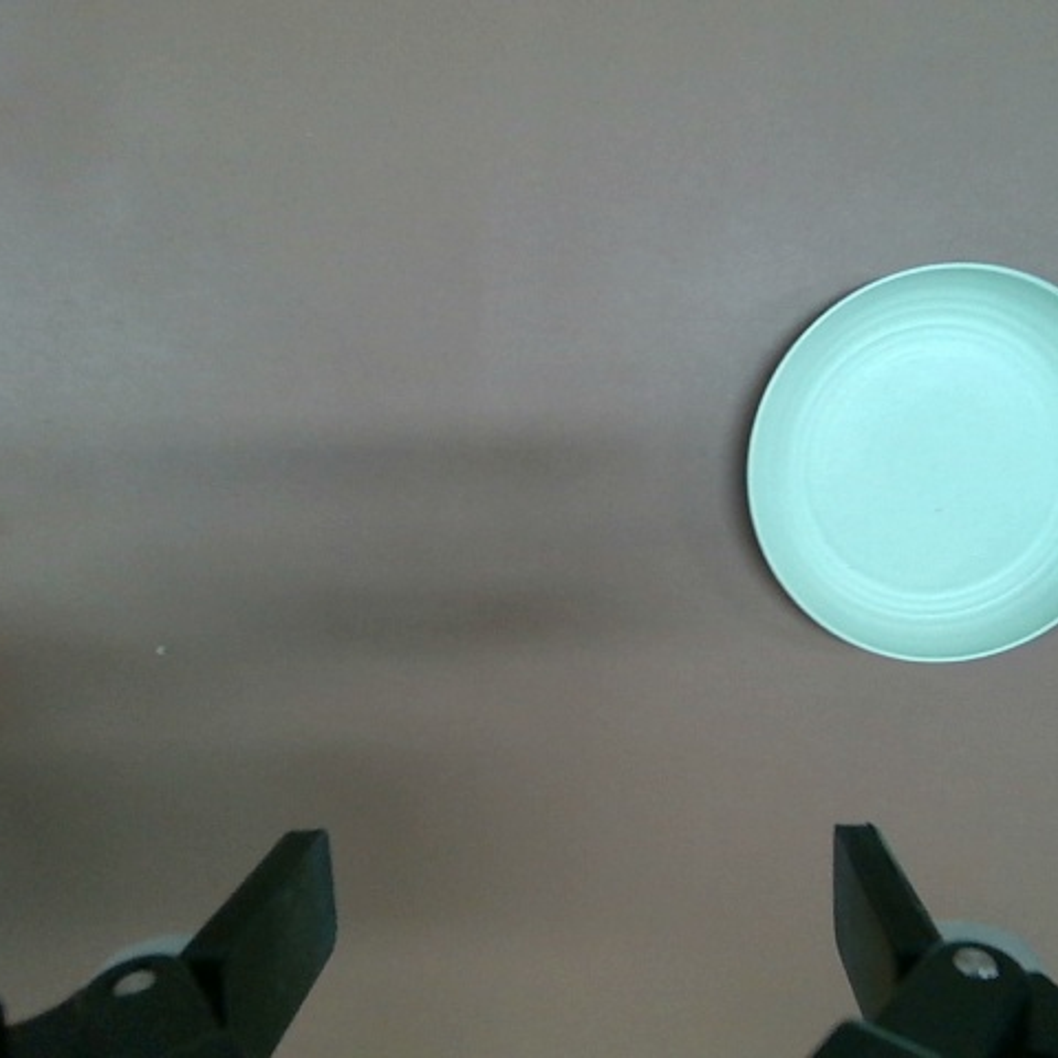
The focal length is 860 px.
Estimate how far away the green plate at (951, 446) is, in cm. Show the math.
Real size ≈ 22.6 cm
Edges: (948, 265), (948, 660)
Apparent size = 660 − 265 = 395 px
Distance = focal length × real size ÷ apparent size = 860 × 22.6 ÷ 395 = 49.2 cm
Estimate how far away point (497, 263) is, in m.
0.486
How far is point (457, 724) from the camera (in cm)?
53.6
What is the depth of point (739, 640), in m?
0.522
